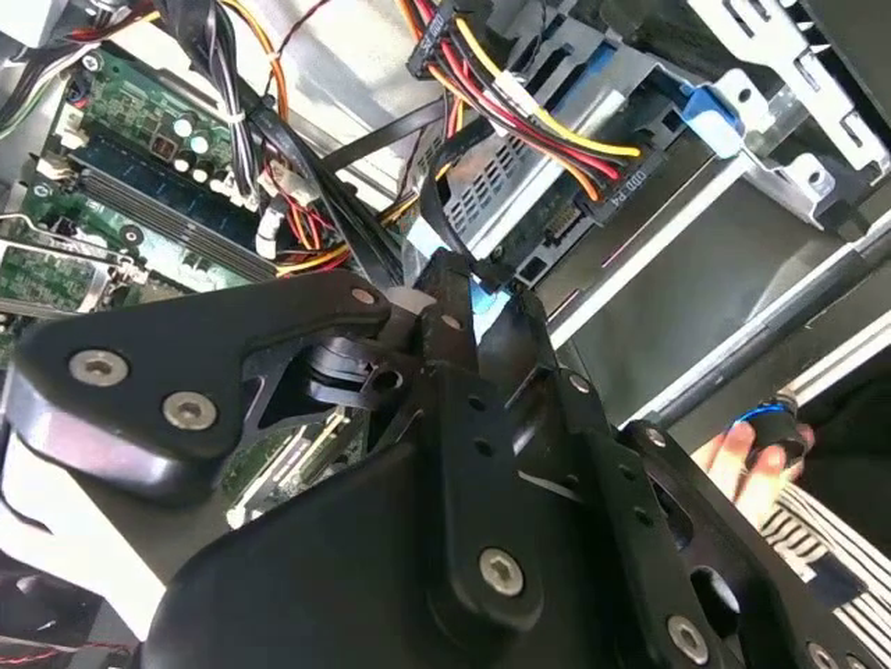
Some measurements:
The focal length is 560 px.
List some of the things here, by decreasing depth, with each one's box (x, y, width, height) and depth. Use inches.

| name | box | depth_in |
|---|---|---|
| green circuit board | [0, 219, 95, 92] | 11.8 |
| green circuit board | [82, 52, 150, 118] | 10.0 |
| black cable bundle | [242, 86, 160, 203] | 9.4 |
| black cable bundle | [155, 0, 104, 197] | 7.1 |
| multicolored wire bundle | [397, 0, 243, 201] | 5.8 |

